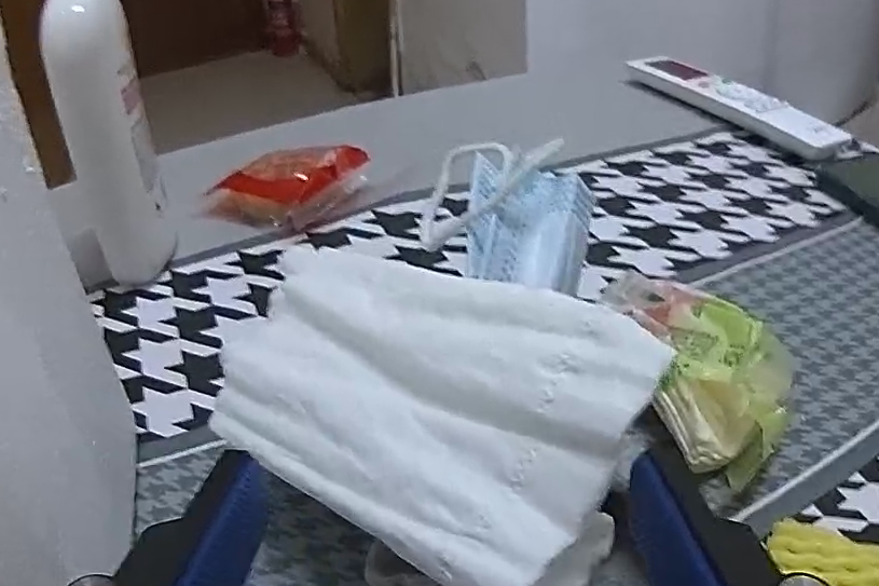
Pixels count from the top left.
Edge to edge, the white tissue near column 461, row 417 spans 6cm.
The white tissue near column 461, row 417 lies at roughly 13cm from the camera.
